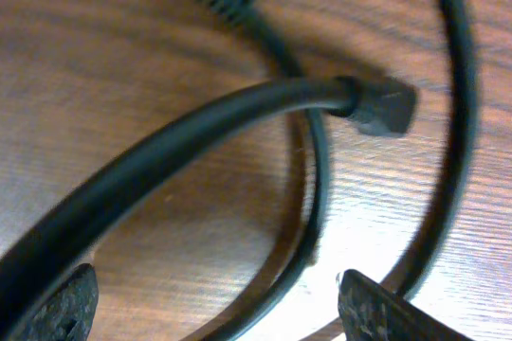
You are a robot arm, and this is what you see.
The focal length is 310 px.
[request] on the wrist cam picture how far up or down is the black plug seen at (380, 113) from where the fingers aim
Options: up: 4.8 cm | down: 4.8 cm
[reply] up: 4.8 cm
[request] How far must I push the gripper forward so the fingertips line up with the black plug seen at (380, 113)?
[reply] 2.0 cm
[request] Which direction, left or right, aligns the end effector with the black plug seen at (380, 113)?
Options: right | left
[reply] right
